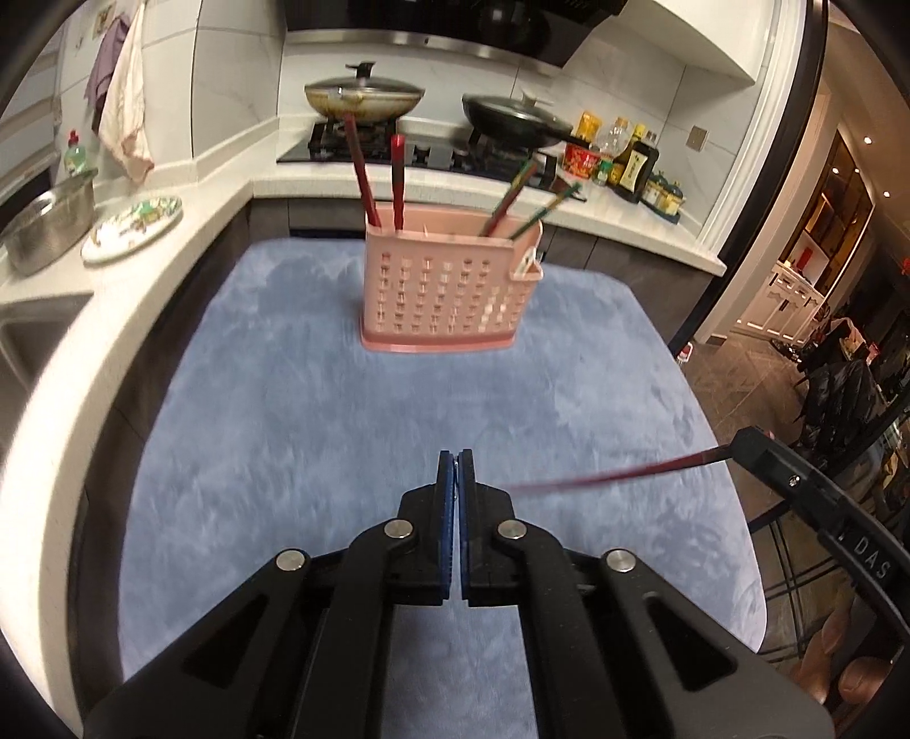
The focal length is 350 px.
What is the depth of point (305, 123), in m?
0.89
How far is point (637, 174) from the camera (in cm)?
89.2
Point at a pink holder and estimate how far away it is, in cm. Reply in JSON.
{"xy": [441, 288], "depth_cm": 33.5}
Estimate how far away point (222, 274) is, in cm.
50.8
